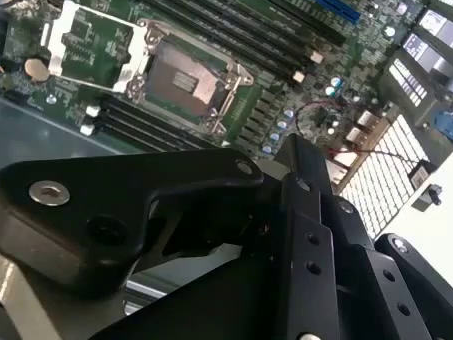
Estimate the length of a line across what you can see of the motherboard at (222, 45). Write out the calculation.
Real size ≈ 32.8 cm
Opposite edges: (5, 45), (399, 45)
Size in the image = 399 − 5 = 394 px
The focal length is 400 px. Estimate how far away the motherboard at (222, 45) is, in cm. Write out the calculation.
Distance from the camera = focal length × real size / size in the image = 400 × 32.8 / 394 = 33.3 cm
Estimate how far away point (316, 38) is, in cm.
32.1
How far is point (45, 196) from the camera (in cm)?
7.0
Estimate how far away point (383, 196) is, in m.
0.267
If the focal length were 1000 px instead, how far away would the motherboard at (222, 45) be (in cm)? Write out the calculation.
Distance from the camera = focal length × real size / size in the image = 1000 × 32.8 / 394 = 83.2 cm
